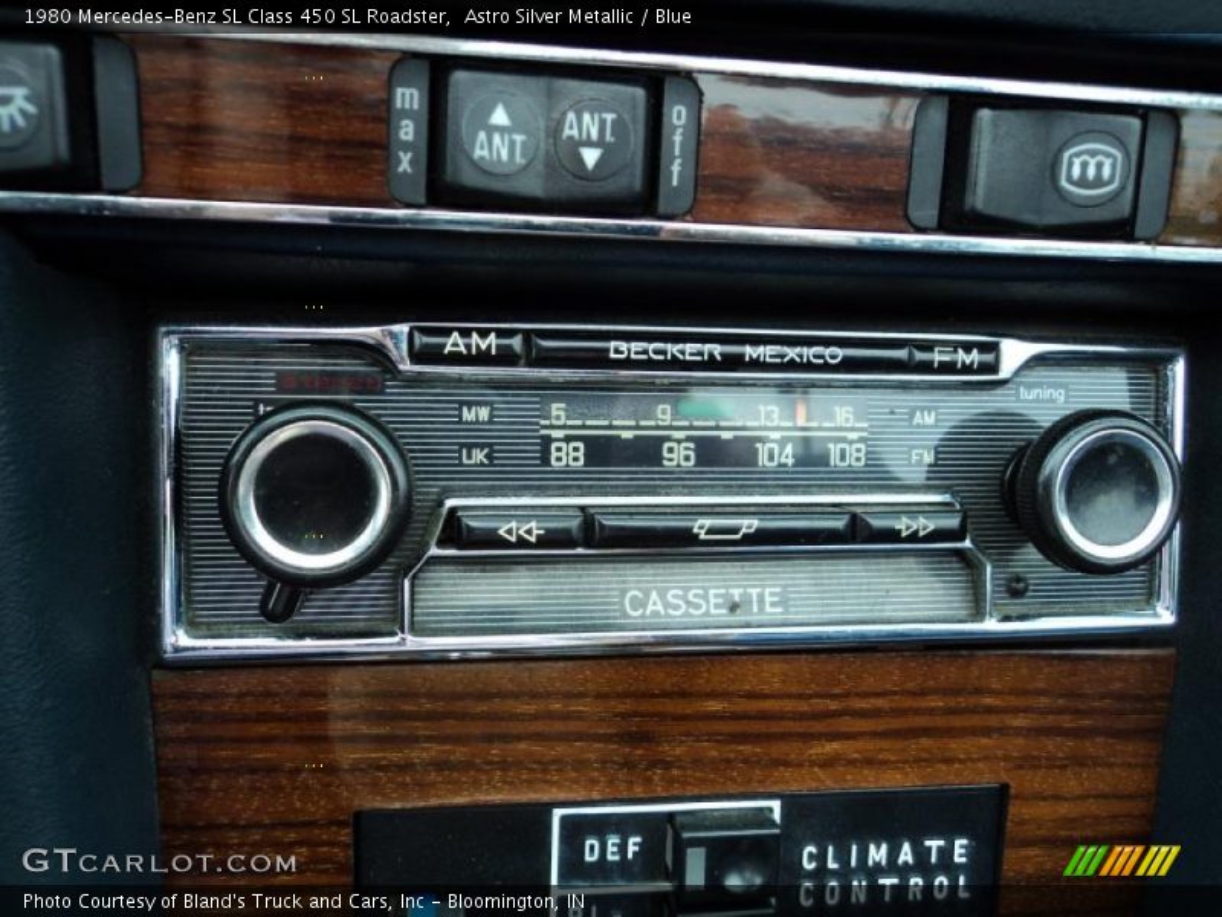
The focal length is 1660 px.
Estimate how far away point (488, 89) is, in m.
0.265
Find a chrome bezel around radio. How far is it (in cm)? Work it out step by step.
Location: (646, 644)
Opposite edges: (165, 514), (1181, 453)
Size in the image = sqrt((1181 - 165)^2 + (514 - 453)^2) = 1018 px
Physical size ≈ 18.3 cm
Depth = focal length * physical size / size in the image = 1660 * 18.3 / 1018 = 29.8 cm
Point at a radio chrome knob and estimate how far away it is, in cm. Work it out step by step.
Location: (313, 500)
Opposite edges: (260, 610), (356, 411)
Size in the image = sqrt((356 - 260)^2 + (610 - 411)^2) = 221 px
Physical size ≈ 3.8 cm
Depth = focal length * physical size / size in the image = 1660 * 3.8 / 221 = 28.5 cm
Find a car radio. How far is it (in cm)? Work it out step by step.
Location: (657, 492)
Opposite edges: (168, 492), (1176, 485)
Size in the image = sqrt((1176 - 168)^2 + (492 - 485)^2) = 1008 px
Physical size ≈ 18.2 cm
Depth = focal length * physical size / size in the image = 1660 * 18.2 / 1008 = 30.0 cm
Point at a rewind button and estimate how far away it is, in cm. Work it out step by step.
Location: (518, 531)
Opposite edges: (452, 529), (584, 531)
Size in the image = sqrt((584 - 452)^2 + (531 - 529)^2) = 132 px
Physical size ≈ 2.3 cm
Depth = focal length * physical size / size in the image = 1660 * 2.3 / 132 = 28.9 cm
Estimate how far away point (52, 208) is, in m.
0.259
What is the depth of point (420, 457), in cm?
29.4
